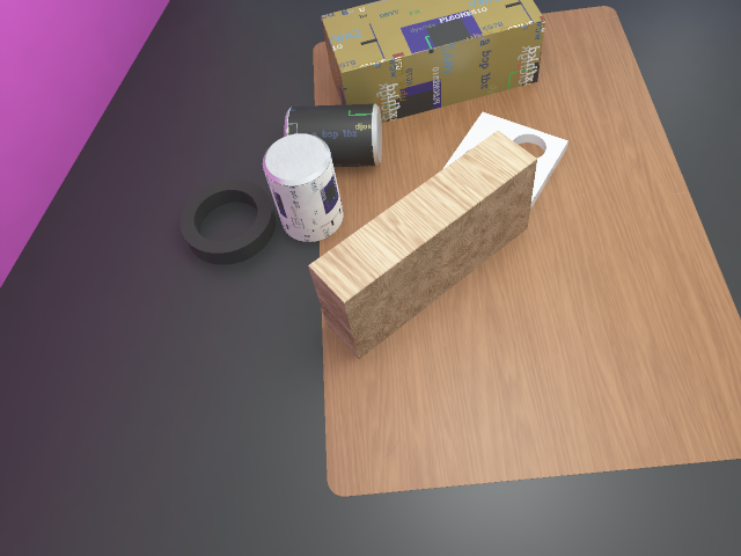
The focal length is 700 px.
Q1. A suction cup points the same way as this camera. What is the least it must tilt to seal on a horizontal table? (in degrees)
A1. 33

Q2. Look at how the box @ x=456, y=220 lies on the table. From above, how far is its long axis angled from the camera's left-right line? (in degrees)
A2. 39

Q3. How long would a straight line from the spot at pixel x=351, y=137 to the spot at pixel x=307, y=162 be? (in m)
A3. 0.100

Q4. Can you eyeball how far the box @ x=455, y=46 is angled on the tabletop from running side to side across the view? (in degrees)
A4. 15

